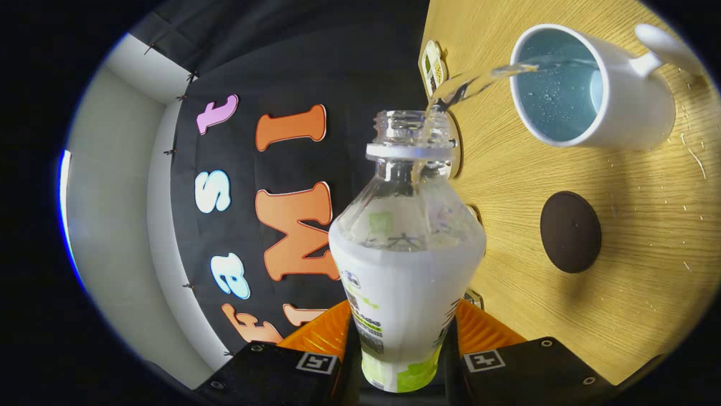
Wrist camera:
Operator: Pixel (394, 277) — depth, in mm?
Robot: 71 mm
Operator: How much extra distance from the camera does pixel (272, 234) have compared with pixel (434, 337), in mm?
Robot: 723 mm
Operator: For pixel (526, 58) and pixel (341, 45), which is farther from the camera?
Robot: pixel (341, 45)
